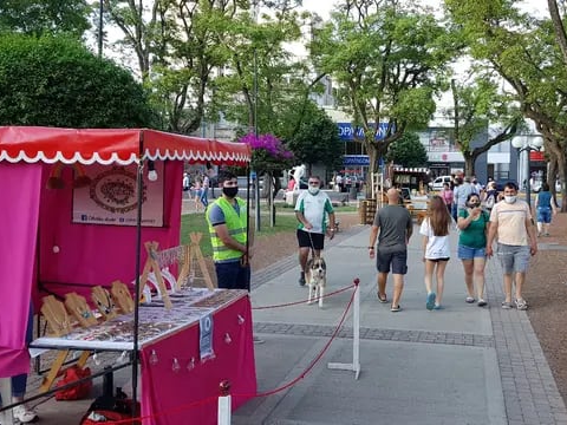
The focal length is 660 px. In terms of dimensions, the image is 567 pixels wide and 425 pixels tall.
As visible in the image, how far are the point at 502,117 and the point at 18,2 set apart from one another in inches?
1011

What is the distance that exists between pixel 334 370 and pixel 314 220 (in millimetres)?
4017

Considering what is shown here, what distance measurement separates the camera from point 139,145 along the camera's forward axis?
13.0ft

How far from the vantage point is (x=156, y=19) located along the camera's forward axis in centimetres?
3240

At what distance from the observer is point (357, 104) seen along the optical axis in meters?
35.1

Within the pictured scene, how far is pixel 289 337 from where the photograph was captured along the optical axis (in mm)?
7934

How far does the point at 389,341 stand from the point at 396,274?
65.1 inches

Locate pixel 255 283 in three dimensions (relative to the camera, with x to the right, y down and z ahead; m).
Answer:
(-0.49, 1.26, 11.76)

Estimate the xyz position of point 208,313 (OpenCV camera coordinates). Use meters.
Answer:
(-0.57, 0.77, 5.10)

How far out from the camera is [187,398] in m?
4.65

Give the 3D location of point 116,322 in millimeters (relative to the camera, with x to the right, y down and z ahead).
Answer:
(-1216, 805, 4899)

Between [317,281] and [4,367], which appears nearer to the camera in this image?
[4,367]

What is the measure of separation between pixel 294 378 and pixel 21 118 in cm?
689

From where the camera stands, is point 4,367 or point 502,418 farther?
point 502,418

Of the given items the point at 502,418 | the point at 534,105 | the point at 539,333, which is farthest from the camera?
the point at 534,105

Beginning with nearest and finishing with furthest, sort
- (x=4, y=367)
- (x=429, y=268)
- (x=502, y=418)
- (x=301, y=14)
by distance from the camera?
(x=4, y=367)
(x=502, y=418)
(x=429, y=268)
(x=301, y=14)

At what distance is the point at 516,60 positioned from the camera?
20.1m

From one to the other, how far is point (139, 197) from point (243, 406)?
2312 millimetres

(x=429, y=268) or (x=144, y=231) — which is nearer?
(x=144, y=231)

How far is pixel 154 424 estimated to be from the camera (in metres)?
4.18

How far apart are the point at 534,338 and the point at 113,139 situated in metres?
5.85

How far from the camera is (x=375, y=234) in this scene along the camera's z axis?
9.22 metres

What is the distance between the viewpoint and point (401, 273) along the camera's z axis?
9093 mm
